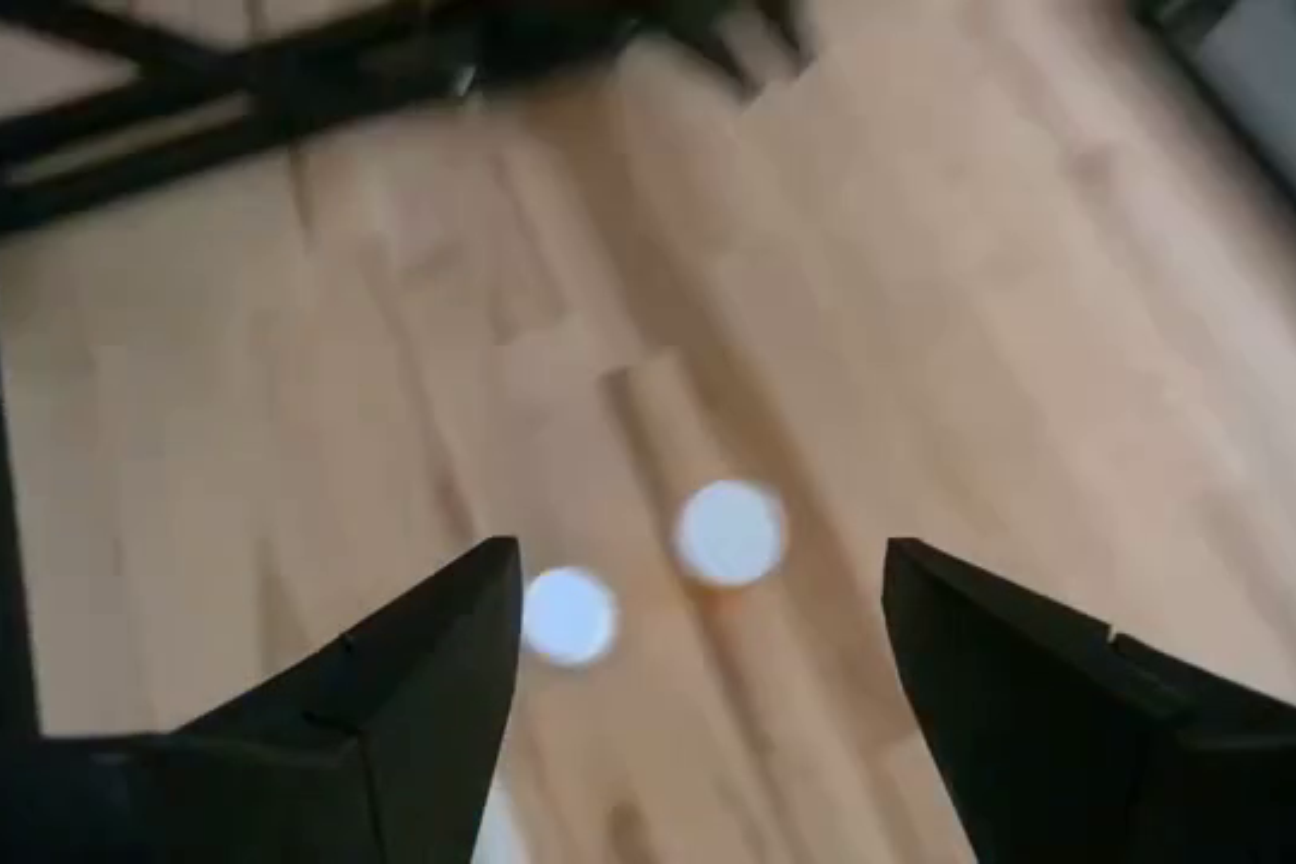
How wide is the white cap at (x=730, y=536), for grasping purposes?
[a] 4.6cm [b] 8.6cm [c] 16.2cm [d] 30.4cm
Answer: [a] 4.6cm
